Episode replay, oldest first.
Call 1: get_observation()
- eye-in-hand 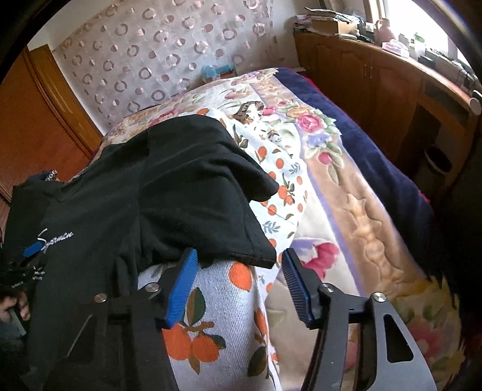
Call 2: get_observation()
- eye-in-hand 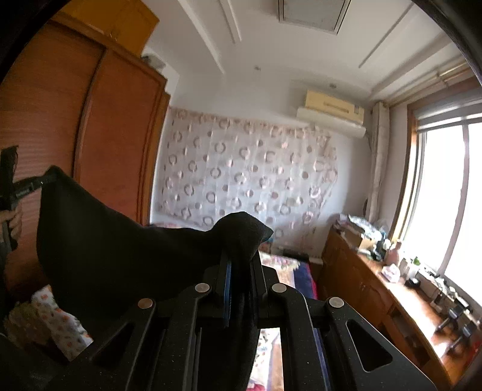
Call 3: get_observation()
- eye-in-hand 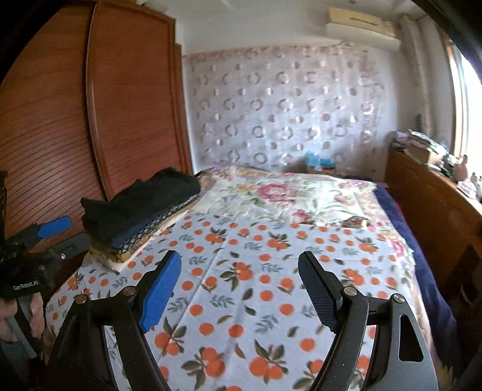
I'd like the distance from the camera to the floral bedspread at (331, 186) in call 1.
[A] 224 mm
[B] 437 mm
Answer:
B
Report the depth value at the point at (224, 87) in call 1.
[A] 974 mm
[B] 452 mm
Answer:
A
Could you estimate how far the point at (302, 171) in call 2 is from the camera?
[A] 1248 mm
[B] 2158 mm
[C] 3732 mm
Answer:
B
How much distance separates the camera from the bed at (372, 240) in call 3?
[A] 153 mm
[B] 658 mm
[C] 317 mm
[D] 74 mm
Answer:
C
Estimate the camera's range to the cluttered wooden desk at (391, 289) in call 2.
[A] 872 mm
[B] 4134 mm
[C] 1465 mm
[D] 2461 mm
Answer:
A
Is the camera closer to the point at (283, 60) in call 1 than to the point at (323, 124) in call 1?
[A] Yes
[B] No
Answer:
B
